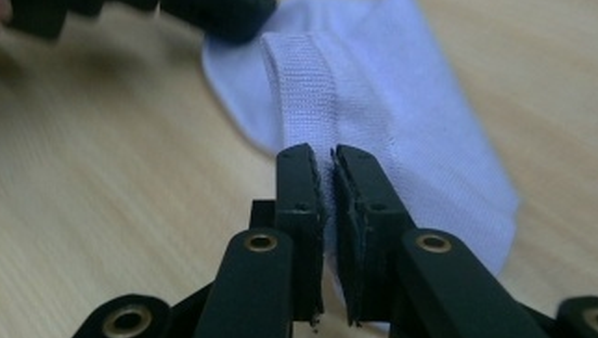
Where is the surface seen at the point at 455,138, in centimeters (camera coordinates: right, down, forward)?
(4.3, -0.9, 11.2)

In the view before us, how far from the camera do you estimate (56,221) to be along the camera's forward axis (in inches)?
5.38

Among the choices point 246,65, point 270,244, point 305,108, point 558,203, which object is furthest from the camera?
point 246,65

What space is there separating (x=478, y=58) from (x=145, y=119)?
12.9 cm

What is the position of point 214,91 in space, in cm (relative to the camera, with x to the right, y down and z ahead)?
(-3.3, -3.0, 15.4)

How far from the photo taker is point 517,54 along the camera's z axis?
0.153m

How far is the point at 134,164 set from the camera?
144 millimetres

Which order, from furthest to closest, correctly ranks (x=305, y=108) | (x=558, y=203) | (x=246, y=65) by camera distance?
(x=246, y=65)
(x=558, y=203)
(x=305, y=108)

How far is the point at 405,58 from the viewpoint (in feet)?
0.437

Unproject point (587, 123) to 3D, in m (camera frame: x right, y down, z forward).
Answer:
(0.098, -0.016, 0.139)

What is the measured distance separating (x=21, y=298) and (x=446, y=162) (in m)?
0.134

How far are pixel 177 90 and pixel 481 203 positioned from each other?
11.6 centimetres

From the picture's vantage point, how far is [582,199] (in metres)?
0.127

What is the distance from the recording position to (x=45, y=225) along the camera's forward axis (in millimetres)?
136

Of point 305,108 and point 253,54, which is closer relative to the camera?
point 305,108

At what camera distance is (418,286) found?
6.2 centimetres

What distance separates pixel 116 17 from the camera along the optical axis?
0.179 metres

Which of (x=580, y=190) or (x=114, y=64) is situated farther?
(x=114, y=64)

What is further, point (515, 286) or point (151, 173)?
point (151, 173)

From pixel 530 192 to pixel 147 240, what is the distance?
0.405 feet

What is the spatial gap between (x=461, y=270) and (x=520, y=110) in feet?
0.336

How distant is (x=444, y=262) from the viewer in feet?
0.212

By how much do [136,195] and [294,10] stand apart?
98 millimetres
